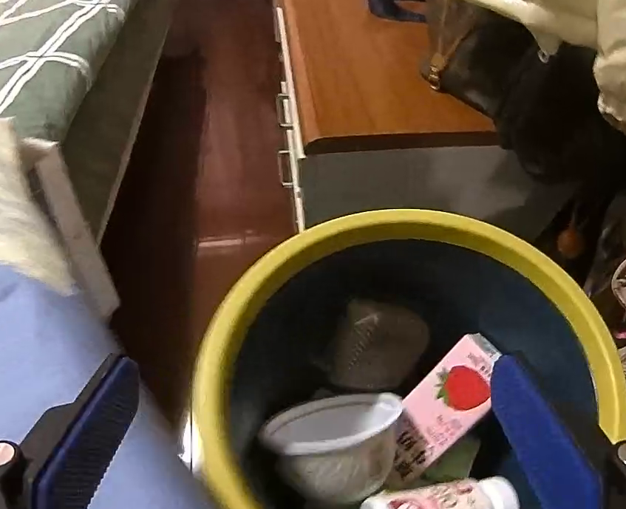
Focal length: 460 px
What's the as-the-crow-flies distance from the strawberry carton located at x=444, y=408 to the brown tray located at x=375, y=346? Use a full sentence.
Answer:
A string stretched from the strawberry carton located at x=444, y=408 to the brown tray located at x=375, y=346 would measure 67 mm.
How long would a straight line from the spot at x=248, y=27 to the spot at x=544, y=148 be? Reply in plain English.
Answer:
Straight-line distance, the spot at x=248, y=27 to the spot at x=544, y=148: 2124 mm.
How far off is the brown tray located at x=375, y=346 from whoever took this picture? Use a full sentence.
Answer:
From the viewpoint of this photo, the brown tray located at x=375, y=346 is 321 mm away.
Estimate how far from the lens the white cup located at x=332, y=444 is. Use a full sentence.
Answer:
Along the camera's viewing axis, the white cup located at x=332, y=444 is 241 mm out.
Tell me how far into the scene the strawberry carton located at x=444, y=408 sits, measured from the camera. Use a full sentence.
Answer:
From where the picture was taken, the strawberry carton located at x=444, y=408 is about 289 mm away.
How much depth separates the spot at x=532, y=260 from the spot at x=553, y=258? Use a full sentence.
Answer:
The range offset of the spot at x=553, y=258 beyond the spot at x=532, y=260 is 246 mm.
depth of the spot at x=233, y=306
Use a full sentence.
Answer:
The spot at x=233, y=306 is at a depth of 239 mm.
